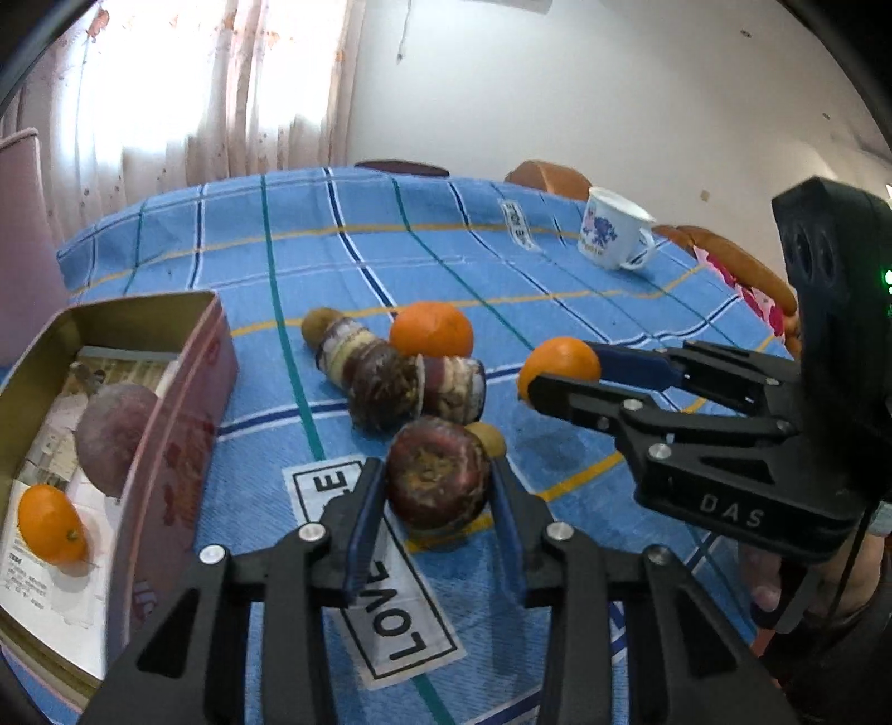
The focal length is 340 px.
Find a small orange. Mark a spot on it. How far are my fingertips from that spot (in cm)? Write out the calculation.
Where the fingertips would meet: pixel (435, 470), depth ~ 13.1 cm
Small orange: pixel (425, 328), depth ~ 17.8 cm
Forward = object depth - fingertip depth = 17.8 - 13.1 = 4.7 cm
Right of the fingertips ~ -0.5 cm
Down from the fingertips ~ -6.3 cm
Distance = sqrt(forward**2 + right**2 + down**2) = sqrt(4.7**2 + (-0.5)**2 + (-6.3)**2) = 7.9 cm
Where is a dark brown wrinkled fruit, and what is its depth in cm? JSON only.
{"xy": [438, 464], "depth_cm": 10.8}
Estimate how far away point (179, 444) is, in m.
0.103
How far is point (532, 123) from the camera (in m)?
1.824
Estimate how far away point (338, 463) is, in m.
0.143
